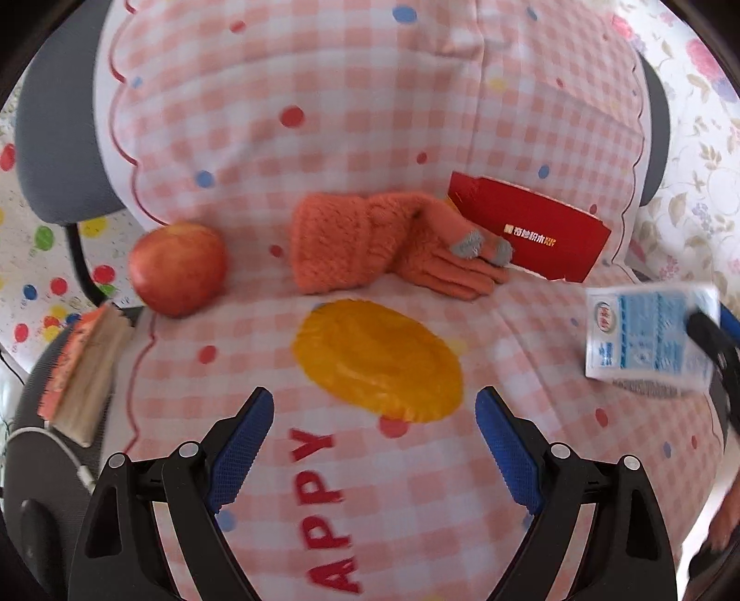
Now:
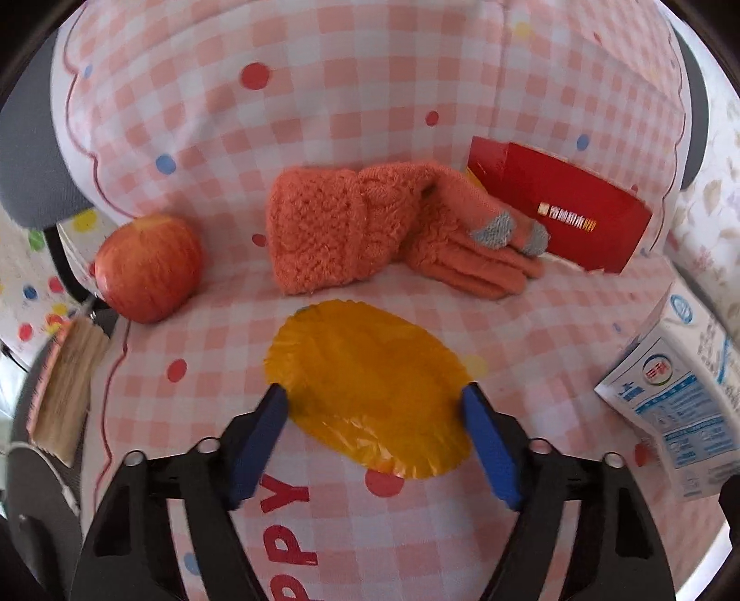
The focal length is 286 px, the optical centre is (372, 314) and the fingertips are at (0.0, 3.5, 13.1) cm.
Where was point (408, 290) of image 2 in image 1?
[401, 293]
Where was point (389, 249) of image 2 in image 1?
[385, 260]
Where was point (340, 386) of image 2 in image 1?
[357, 357]
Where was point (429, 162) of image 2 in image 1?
[418, 192]
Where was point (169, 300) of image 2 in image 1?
[201, 295]
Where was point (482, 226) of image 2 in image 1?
[458, 242]
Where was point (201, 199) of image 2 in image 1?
[229, 212]
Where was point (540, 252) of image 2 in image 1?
[506, 263]
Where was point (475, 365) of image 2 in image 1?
[457, 346]
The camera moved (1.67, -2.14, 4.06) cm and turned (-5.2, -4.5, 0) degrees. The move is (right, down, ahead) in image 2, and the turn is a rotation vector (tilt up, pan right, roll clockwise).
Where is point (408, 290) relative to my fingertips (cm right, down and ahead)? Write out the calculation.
In image 1: (401, 293)
Lens distortion: small
Without the rotation = (401, 293) rotated by (5.2, 4.5, 0) degrees = (424, 266)
Shift in y = 266 − 290 = -24 px
Pixels from centre = 266 − 314 = -48 px
Depth = (focal length × move down − pixels from centre × move ahead) ÷ shift = (286 × (-2.14) − (-48) × 4.06) ÷ (-24) = (-612.04 − (-194.88)) ÷ (-24) = -417.16 ÷ (-24) = 17.4 cm
Right of the camera = (x − centre x) × depth ÷ focal length = (408 − 372) × 17.4 ÷ 286 = 2.2 cm
Down from the camera = (y − centre y) × depth ÷ focal length = (290 − 314) × 17.4 ÷ 286 = -1.5 cm
From the fingertips = (right, down, depth) − fingertips = (2.2, -1.5, 17.4) − (0.0, 3.5, 13.1) = (2.2, -5.0, 4.3) cm
Would closing now pinch that exact spot? no
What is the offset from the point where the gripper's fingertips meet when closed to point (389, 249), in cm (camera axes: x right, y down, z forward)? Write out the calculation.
In image 1: (385, 260)
Lens distortion: small
Without the rotation = (385, 260) rotated by (5.2, 4.5, 0) degrees = (408, 232)
Shift in x = 408 − 389 = 19 px
Pixels from centre = 408 − 372 = 36 px
Depth = (focal length × move right − pixels from centre × move ahead) ÷ shift = (286 × 1.67 − 36 × 4.06) ÷ 19 = (477.62 − 146.16) ÷ 19 = 331.46 ÷ 19 = 17.4 cm
Right of the camera = (x − centre x) × depth ÷ focal length = (389 − 372) × 17.4 ÷ 286 = 1.0 cm
Down from the camera = (y − centre y) × depth ÷ focal length = (249 − 314) × 17.4 ÷ 286 = -4.0 cm
From the fingertips = (right, down, depth) − fingertips = (1.0, -4.0, 17.4) − (0.0, 3.5, 13.1) = (1.0, -7.5, 4.3) cm
Would closing now pinch that exact spot? no
